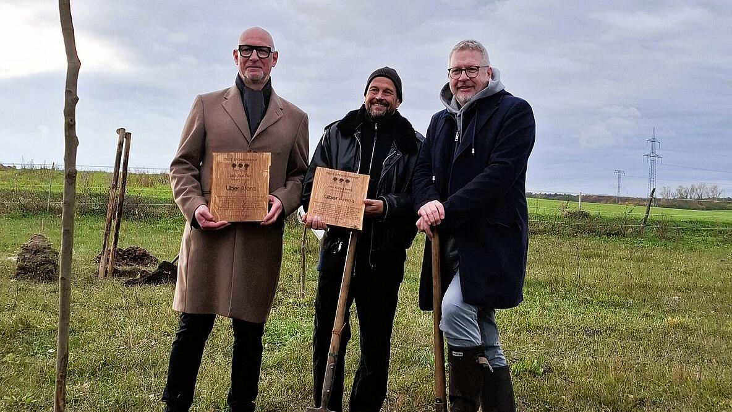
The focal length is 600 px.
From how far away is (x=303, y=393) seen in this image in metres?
4.39

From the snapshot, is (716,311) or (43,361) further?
(716,311)

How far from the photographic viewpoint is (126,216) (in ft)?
52.8

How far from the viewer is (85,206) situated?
16312mm

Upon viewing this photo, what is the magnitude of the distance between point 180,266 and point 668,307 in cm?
682

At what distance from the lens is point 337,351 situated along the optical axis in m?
3.55

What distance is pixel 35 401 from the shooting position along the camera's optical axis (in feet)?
13.3

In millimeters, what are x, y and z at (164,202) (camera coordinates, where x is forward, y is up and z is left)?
(17219, 97, 5776)

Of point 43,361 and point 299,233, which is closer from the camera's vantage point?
point 43,361

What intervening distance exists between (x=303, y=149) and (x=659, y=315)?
228 inches

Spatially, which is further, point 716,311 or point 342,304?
point 716,311

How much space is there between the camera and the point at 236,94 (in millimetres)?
3650

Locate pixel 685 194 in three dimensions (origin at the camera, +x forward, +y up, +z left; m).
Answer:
(28.75, 0.55, -15.26)

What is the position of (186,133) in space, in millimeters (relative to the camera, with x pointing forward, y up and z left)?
(3609, 432, 1077)

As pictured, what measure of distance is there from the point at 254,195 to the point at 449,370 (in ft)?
4.88

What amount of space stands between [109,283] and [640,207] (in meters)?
22.1

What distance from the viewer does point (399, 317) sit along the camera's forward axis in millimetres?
6625

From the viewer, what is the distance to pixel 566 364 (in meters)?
5.10

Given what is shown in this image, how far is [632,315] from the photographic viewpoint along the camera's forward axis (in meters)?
7.54

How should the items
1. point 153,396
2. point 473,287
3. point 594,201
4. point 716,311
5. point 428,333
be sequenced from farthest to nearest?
point 594,201 > point 716,311 > point 428,333 > point 153,396 > point 473,287

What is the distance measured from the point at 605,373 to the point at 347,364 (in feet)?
6.86

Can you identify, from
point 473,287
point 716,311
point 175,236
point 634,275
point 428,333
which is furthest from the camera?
point 175,236

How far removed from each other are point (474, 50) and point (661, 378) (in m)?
3.19
